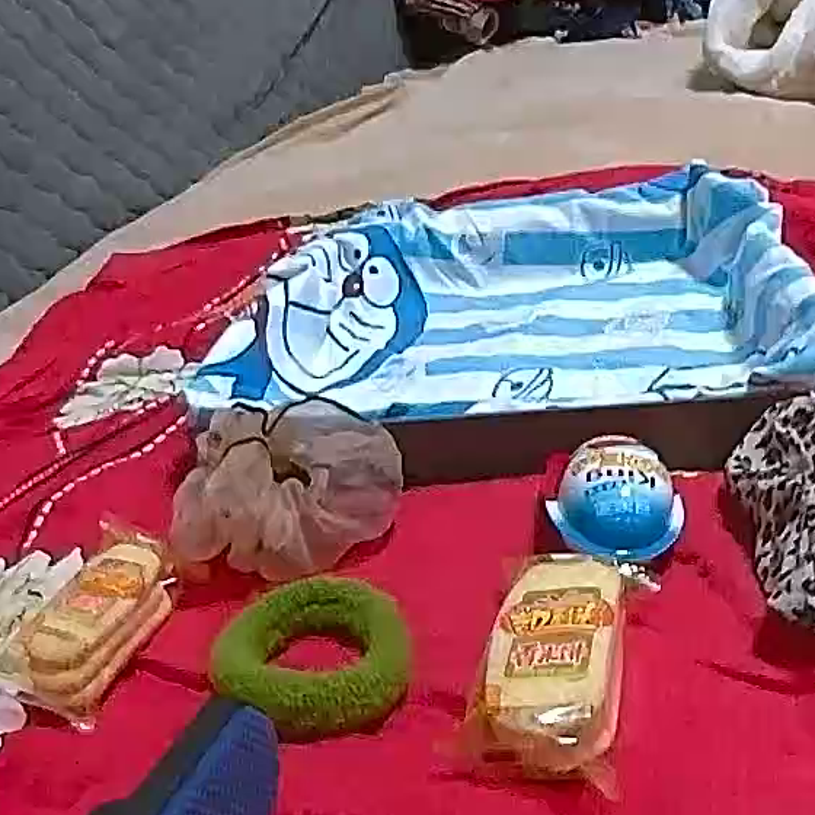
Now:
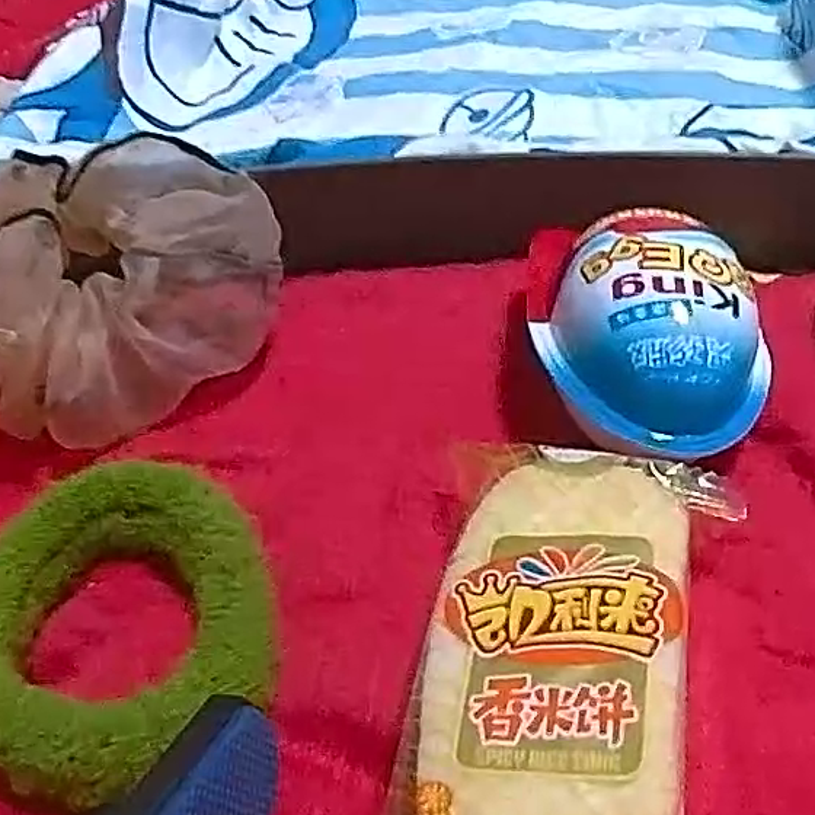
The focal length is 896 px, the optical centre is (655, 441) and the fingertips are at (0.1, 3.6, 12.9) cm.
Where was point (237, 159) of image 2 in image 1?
[369, 415]
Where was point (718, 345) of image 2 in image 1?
[643, 503]
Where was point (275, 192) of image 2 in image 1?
[396, 435]
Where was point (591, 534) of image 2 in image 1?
[571, 587]
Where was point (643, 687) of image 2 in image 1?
[591, 643]
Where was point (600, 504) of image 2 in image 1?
[576, 575]
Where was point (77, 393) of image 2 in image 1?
[282, 545]
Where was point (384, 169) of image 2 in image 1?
[460, 422]
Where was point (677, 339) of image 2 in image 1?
[620, 500]
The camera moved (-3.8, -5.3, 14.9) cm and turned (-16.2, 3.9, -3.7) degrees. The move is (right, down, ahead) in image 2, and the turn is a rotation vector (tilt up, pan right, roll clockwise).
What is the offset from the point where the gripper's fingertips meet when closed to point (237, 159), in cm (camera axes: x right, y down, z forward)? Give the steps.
In image 1: (369, 415)
Lens distortion: too large to triangulate
Depth by eye ≈ 23.1 cm
Right of the camera ≈ -12.1 cm
Down from the camera ≈ -8.2 cm
From the fingertips = (right, down, depth) - fingertips = (-12.1, -8.2, 23.1) - (0.1, 3.6, 12.9) = (-12.2, -11.8, 10.2) cm
Between the fingers? no
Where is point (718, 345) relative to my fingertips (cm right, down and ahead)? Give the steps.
In image 1: (643, 503)
Lens distortion: small
Without the rotation = (643, 503) rotated by (16.2, -3.9, 3.7) degrees = (585, 243)
Parallax in x = 585 - 718 = -133 px
Pixels from centre = 585 - 655 = -70 px
Depth = (focal length · move right - pixels from centre · move ahead) / parallax = (896 · (-3.8) - (-70) · 14.9) / (-133) = (-3404.8 - (-1043)) / (-133) = -2361.8 / (-133) = 17.8 cm
Right of the camera = (x - centre x) · depth / focal length = (718 - 655) · 17.8 / 896 = 1.3 cm
Down from the camera = (y - centre y) · depth / focal length = (345 - 441) · 17.8 / 896 = -1.9 cm
From the fingertips = (right, down, depth) - fingertips = (1.3, -1.9, 17.8) - (0.1, 3.6, 12.9) = (1.2, -5.5, 4.9) cm
Between the fingers? no
